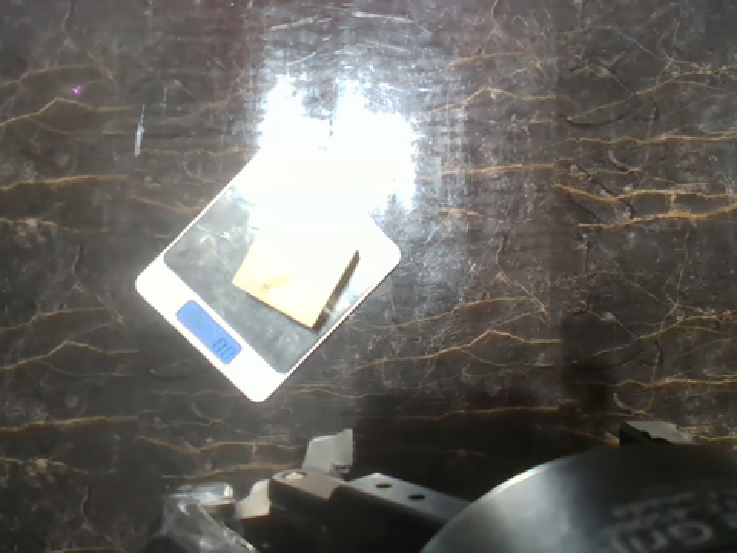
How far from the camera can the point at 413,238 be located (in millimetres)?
424

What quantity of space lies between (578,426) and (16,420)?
1.128 feet

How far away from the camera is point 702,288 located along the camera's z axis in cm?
42.5

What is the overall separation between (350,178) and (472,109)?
8.4 centimetres

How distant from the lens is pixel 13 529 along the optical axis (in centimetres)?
42.7

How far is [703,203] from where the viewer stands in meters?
0.425

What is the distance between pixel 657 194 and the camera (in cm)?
42.4

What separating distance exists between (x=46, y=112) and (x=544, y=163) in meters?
0.303

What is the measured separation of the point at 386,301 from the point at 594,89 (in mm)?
180

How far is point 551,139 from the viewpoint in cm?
42.3

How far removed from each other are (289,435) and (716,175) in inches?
11.93

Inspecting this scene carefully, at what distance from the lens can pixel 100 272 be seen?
423mm

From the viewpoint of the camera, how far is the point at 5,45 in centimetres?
42.0

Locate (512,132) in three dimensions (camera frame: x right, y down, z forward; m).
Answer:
(0.087, -0.087, 0.423)

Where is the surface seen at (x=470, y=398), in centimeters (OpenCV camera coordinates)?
(6.2, 7.5, 42.5)

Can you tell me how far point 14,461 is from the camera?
426 millimetres

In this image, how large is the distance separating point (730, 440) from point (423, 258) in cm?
21.8

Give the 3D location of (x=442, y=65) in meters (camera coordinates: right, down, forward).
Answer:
(0.045, -0.128, 0.423)
